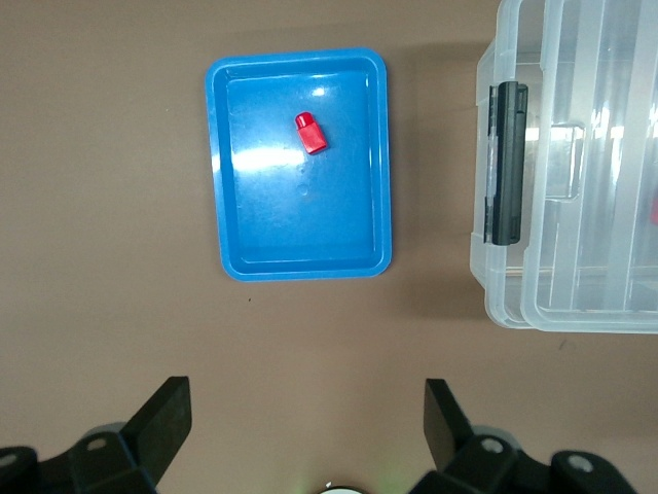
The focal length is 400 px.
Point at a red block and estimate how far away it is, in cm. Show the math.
Location: (312, 133)
Endpoints: (300, 113), (319, 151)
Apparent size = sqrt((319 - 300)**2 + (151 - 113)**2) = 42 px
Physical size ~ 6.3 cm
Distance = focal length * physical size / apparent size = 400 * 6.3 / 42 = 60.0 cm
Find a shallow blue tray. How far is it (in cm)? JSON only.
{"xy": [298, 227], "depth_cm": 63.7}
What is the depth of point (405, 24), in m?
0.580
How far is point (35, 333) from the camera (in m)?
0.686
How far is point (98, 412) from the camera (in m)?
0.707
